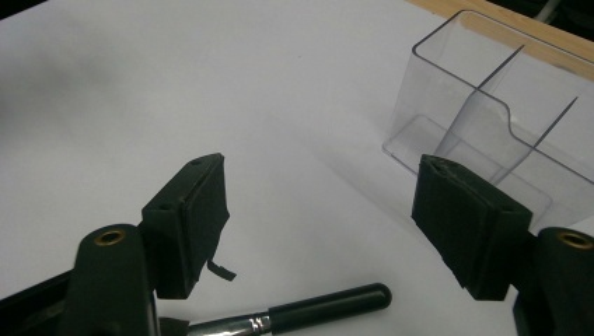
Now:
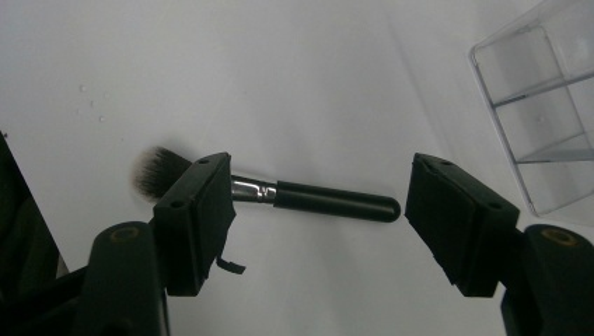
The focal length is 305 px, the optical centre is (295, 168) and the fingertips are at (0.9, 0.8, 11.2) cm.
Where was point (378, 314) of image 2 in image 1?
out of view
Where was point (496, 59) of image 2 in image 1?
[403, 144]
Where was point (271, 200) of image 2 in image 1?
[268, 330]
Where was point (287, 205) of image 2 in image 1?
[285, 327]
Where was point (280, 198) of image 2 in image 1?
[275, 323]
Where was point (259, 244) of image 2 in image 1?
out of view
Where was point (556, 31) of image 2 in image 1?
[433, 113]
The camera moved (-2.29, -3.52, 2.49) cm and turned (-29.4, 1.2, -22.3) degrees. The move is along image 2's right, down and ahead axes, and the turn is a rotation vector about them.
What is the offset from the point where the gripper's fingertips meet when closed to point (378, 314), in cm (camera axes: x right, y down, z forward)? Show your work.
Same point in image 1: out of view, so can't triangulate
Depth by eye ≈ 20.1 cm
Right of the camera = (x − centre x) × depth / focal length = (378 − 295) × 20.1 / 305 = 5.5 cm
Down from the camera = (y − centre y) × depth / focal length = (314 − 168) × 20.1 / 305 = 9.6 cm
From the fingertips = (right, down, depth) − fingertips = (5.5, 9.6, 20.1) − (0.9, 0.8, 11.2) = (4.6, 8.8, 8.9) cm
Between the fingers? no
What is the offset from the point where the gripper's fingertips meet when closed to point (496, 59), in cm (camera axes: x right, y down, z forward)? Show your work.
Same point in image 1: (403, 144)
Lens distortion: small
With the camera's turn undone = (403, 144) rotated by (29.4, -1.2, 22.3) degrees = (446, 22)
Disparity in x = 446 − 496 = -50 px
Pixels from centre = 446 − 295 = 151 px
Depth = (focal length × move right − pixels from centre × move ahead) / disparity = (305 × (-2.29) − 151 × 2.49) / (-50) = (-698.45 − 375.99) / (-50) = -1074.44 / (-50) = 21.5 cm
Right of the camera ≈ 14.4 cm
Down from the camera ≈ -7.8 cm
From the fingertips = (right, down, depth) − fingertips = (14.4, -7.8, 21.5) − (0.9, 0.8, 11.2) = (13.5, -8.6, 10.3) cm
Between the fingers? no
